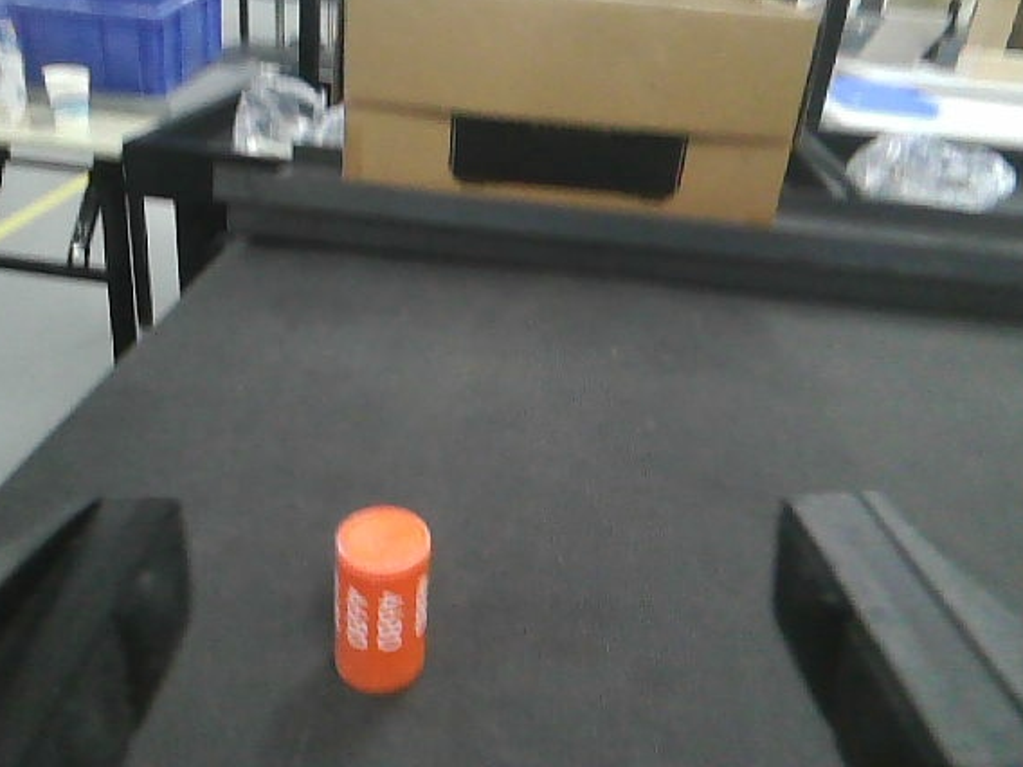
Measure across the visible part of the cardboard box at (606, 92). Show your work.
Real size ≈ 44.1 cm
Edges: (345, 66), (797, 111)
Apparent size = √((797 - 345)² + (111 - 66)²) = 454 px
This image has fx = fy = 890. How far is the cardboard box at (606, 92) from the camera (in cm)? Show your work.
Depth = focal length × real size / apparent size = 890 × 44.1 / 454 = 86.5 cm
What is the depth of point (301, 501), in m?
0.562
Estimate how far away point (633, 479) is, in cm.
61.2
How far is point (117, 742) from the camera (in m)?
0.093
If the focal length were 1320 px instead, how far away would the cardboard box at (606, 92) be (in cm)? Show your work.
Depth = focal length × real size / apparent size = 1320 × 44.1 / 454 = 128.2 cm
